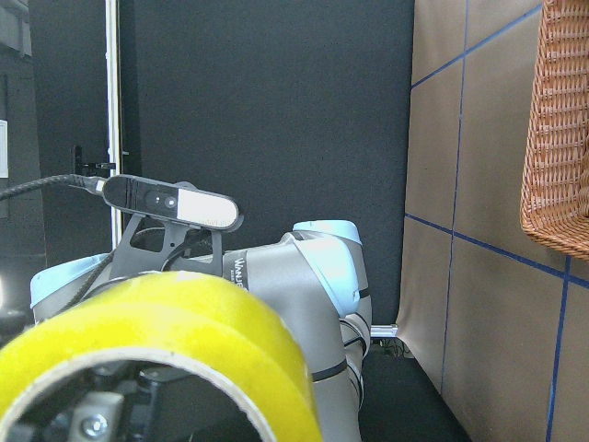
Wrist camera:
What's the camera's distance to the surface at x=358, y=99? Tell me briefly. -> Along the camera's viewing axis, the surface at x=358, y=99 is 136 centimetres out.
In this image, is the surface at x=404, y=187 over 90 centimetres away from the camera? Return a boolean. -> true
How far do you reckon the surface at x=44, y=25 is from the surface at x=358, y=99? Tell me briefly. -> Measured point to point, the surface at x=44, y=25 and the surface at x=358, y=99 are 100 centimetres apart.
is the surface at x=434, y=289 behind the surface at x=291, y=193 depth-wise
Return a boolean. -> false
Tell me if the surface at x=340, y=136 is nearer to the camera than 60 centimetres. Return a boolean. -> false
